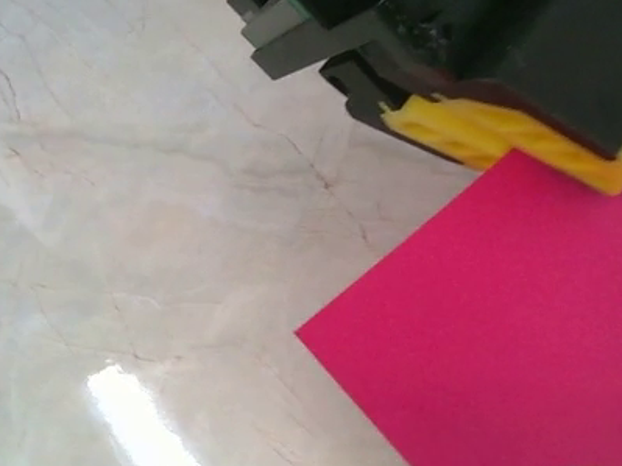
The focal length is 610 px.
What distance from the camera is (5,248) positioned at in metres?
0.23

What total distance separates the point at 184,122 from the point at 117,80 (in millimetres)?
34

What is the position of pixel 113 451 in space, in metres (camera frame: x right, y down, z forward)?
(-0.063, 0.070, 0.199)

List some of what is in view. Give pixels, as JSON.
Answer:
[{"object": "pink paper", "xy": [611, 315]}]

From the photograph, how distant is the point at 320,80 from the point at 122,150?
0.08 meters

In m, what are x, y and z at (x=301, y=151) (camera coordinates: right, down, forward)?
(-0.003, -0.028, 0.218)

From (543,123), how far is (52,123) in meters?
0.19

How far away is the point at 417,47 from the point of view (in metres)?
0.11

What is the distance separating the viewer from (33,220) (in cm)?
23.1

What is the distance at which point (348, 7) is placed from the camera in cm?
11.7

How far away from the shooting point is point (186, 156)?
0.742 feet

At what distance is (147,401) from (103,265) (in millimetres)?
50

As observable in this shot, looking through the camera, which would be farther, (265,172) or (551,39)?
(265,172)

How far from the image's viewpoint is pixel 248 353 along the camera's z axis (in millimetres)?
200

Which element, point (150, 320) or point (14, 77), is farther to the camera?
point (14, 77)

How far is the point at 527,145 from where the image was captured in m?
0.13

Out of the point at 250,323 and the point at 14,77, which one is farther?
the point at 14,77

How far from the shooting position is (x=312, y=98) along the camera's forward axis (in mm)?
223
